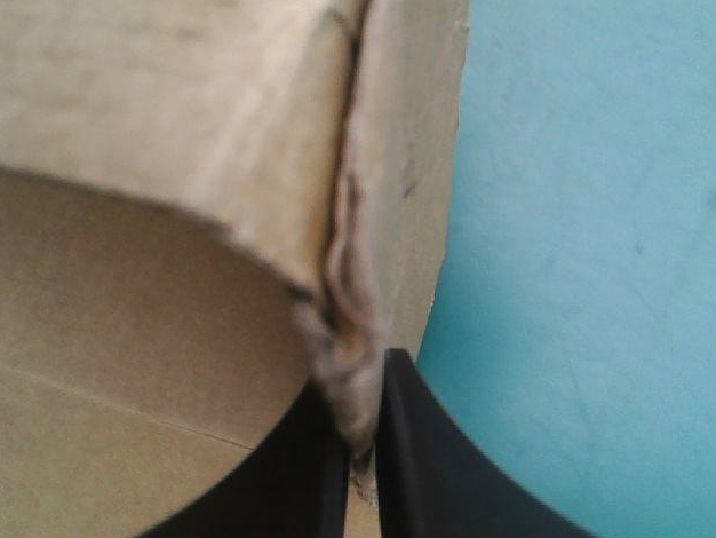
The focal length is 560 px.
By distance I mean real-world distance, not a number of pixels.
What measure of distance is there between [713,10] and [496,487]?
26.0 centimetres

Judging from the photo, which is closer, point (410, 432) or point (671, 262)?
point (410, 432)

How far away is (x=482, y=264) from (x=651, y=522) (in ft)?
0.433

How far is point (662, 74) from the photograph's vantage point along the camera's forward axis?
0.247 metres

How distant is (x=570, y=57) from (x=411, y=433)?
0.224 meters

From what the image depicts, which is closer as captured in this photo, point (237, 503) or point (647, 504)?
point (237, 503)

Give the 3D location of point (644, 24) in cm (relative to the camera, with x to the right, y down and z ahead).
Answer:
(12.7, -10.8, 24.8)

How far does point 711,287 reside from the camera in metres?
0.246

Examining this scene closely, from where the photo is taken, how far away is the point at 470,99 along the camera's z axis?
0.260 m

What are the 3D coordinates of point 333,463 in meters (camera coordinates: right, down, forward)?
(-0.003, 0.026, 0.079)

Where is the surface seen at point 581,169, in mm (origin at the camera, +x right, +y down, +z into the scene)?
(100, -45, 253)

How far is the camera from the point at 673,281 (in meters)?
0.248

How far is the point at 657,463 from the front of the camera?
251 millimetres

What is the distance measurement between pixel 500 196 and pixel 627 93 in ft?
0.232

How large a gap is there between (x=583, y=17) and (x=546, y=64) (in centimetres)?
2.6

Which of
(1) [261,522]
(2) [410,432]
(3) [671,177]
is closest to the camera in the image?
(1) [261,522]

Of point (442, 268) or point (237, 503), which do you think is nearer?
point (237, 503)

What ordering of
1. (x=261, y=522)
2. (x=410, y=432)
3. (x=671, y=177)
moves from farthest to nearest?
(x=671, y=177), (x=410, y=432), (x=261, y=522)

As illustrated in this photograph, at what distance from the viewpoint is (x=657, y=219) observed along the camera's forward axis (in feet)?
0.815

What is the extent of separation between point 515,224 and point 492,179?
2.4 centimetres

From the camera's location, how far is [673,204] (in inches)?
9.74

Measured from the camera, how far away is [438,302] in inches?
10.43

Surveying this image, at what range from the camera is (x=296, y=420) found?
0.090 m
